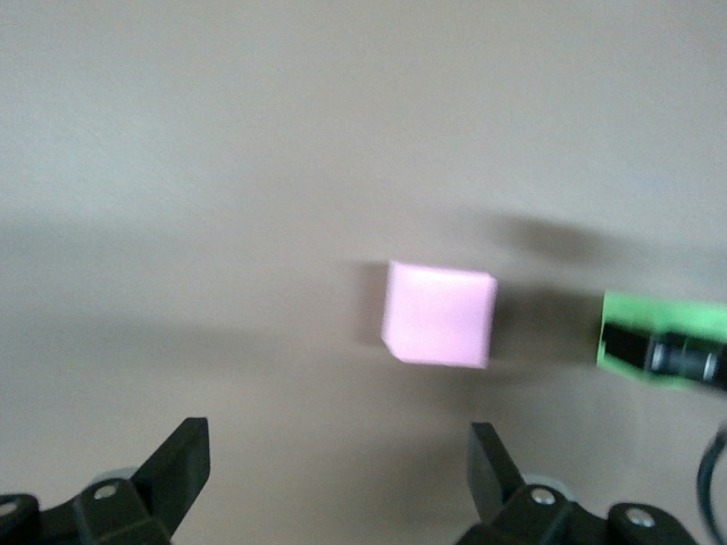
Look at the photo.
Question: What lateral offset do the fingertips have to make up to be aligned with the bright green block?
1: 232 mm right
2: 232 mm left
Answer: 1: 232 mm right

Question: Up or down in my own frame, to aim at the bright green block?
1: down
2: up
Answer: 2: up

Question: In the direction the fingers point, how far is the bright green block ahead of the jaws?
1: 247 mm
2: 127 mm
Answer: 2: 127 mm

